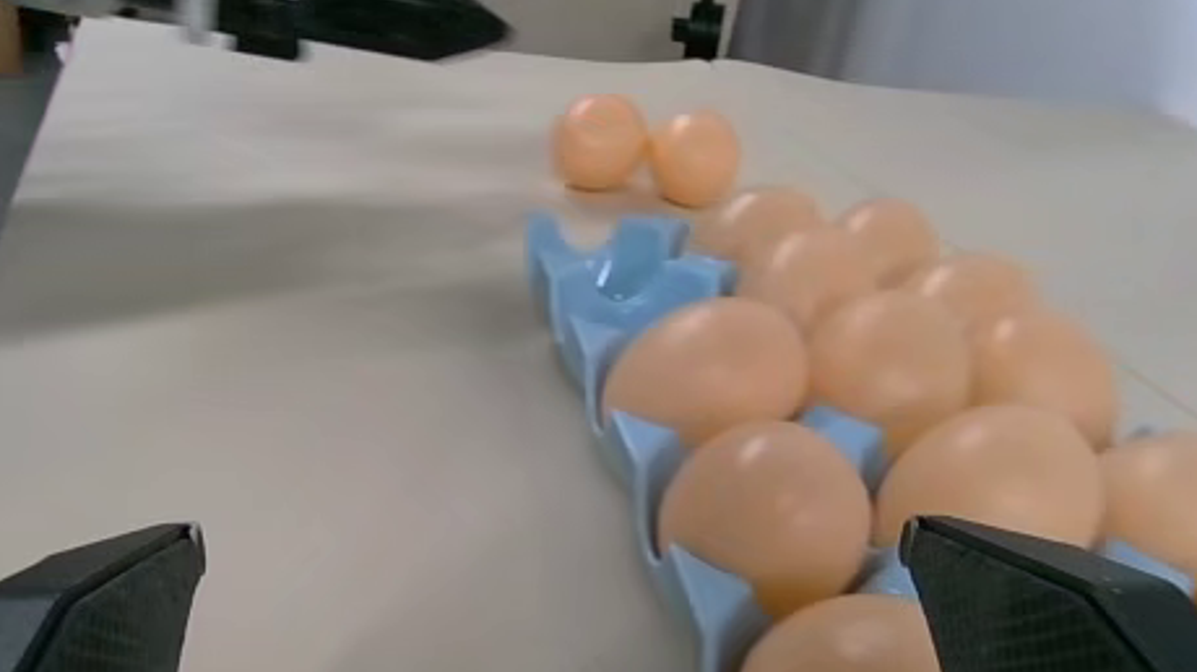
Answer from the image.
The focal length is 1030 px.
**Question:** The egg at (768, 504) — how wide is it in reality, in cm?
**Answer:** 3.9 centimetres

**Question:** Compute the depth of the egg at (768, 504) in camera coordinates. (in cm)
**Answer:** 19.3 centimetres

